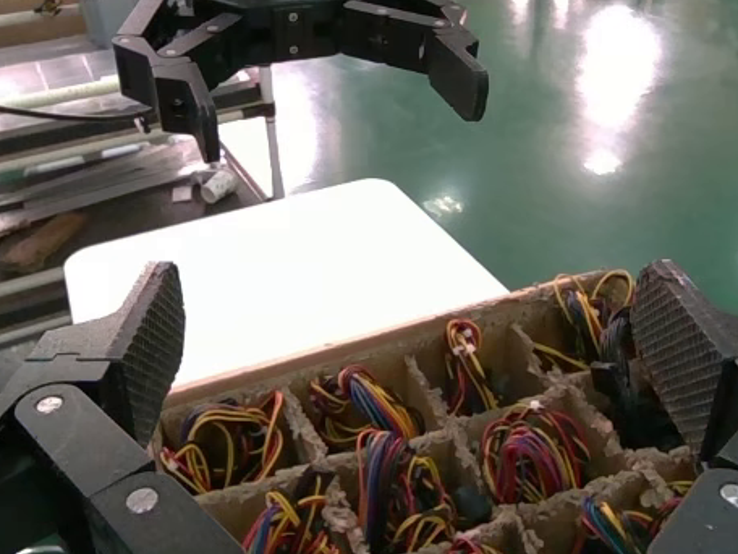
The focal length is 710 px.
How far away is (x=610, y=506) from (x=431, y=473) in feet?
0.362

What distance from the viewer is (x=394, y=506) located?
0.433 m

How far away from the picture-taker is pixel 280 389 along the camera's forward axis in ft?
1.644

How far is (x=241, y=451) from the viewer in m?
0.487

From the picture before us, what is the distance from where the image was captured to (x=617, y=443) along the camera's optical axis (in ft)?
1.536

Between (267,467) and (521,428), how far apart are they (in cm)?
16.2

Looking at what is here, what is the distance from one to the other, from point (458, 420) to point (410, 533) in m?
0.093

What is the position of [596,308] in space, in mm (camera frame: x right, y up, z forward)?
(177, -24, 554)

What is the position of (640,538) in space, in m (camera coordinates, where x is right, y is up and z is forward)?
(0.154, -0.149, 0.410)

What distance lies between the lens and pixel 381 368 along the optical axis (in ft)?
1.732

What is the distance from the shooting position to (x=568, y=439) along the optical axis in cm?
47.2

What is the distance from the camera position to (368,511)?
41.1cm

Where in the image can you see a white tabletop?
(284, 268)

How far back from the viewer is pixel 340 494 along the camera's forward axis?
17.26 inches
